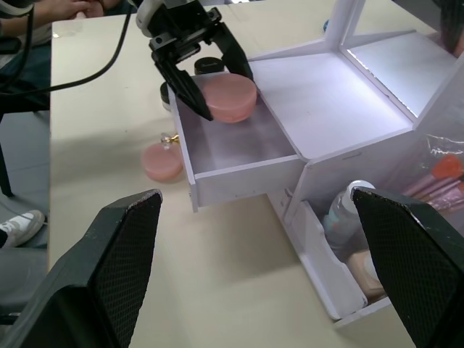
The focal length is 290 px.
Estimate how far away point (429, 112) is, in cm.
24.4
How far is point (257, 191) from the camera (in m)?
0.269
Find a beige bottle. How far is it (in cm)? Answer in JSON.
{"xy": [359, 264], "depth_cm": 24.2}
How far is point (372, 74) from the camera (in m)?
0.309
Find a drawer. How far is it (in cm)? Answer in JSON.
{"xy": [225, 173], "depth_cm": 23.4}
